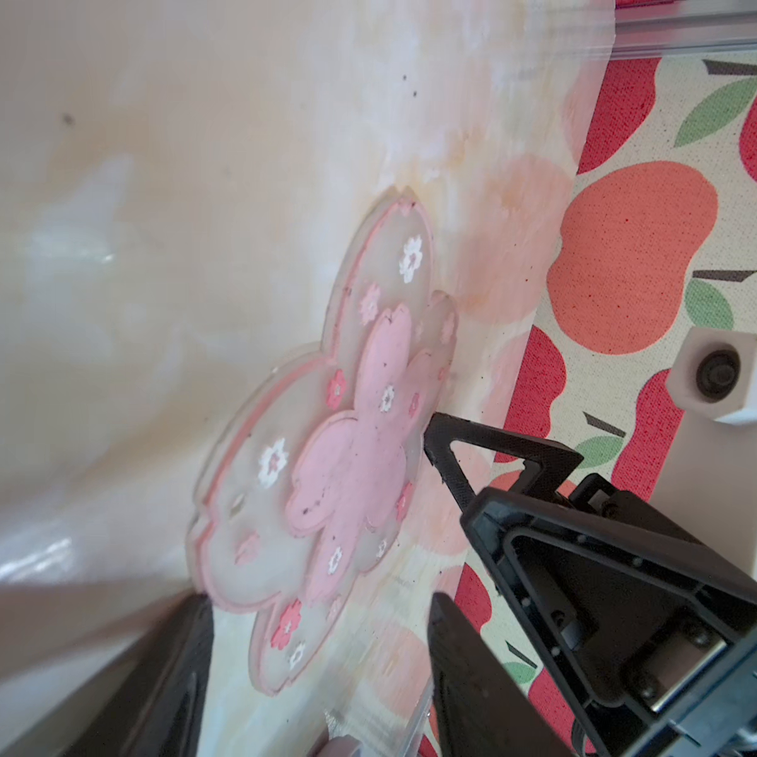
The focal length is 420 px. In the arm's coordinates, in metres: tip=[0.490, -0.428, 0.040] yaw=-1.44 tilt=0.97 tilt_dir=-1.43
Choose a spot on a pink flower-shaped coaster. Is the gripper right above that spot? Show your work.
Pink flower-shaped coaster: pixel (305, 487)
Where the gripper would land: (239, 564)
Offset right in the image ≈ 0.028 m
Offset up in the image ≈ 0.003 m
Image right, in the arm's axes = (cos(yaw), sin(yaw)) = (cos(-1.44), sin(-1.44)) = (0.130, -0.991)
Image up, in the arm's axes = (-sin(yaw), cos(yaw)) = (0.991, 0.130)
Move = offset right * image right + offset up * image up = 0.028 * (0.130, -0.991) + 0.003 * (0.991, 0.130) = (0.007, -0.027) m
New position = tip + move = (0.490, -0.428) + (0.007, -0.027) = (0.497, -0.455) m
Distance to move = sqrt(0.007^2 + (-0.027)^2) = 0.028 m
Lined up (within 0.02 m)? 0.028 >= 0.02, so no
